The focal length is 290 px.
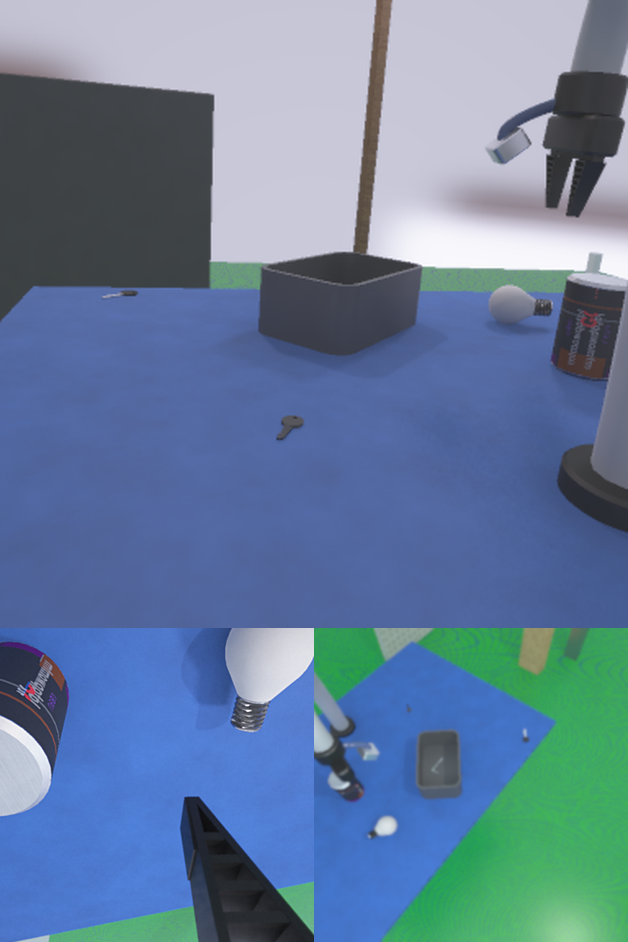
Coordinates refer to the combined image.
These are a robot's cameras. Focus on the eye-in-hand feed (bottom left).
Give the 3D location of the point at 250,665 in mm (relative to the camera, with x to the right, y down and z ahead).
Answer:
(60, -77, 194)

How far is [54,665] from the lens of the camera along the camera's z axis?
214 mm

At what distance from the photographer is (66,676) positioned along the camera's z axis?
230mm

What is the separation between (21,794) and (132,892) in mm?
344

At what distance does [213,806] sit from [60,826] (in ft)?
0.605

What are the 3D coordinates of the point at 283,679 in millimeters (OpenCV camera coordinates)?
(82, -69, 198)

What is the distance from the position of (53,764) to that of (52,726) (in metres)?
0.023

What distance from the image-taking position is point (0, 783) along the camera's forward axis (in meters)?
0.155

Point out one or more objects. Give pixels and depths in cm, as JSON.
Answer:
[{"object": "bulb", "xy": [266, 663], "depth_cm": 18.9}]

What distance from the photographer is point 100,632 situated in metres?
0.213

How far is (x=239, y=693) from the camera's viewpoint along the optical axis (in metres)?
0.224

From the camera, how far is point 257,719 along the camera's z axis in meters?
0.234

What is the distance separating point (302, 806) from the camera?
0.372m

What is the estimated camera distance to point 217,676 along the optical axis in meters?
0.248
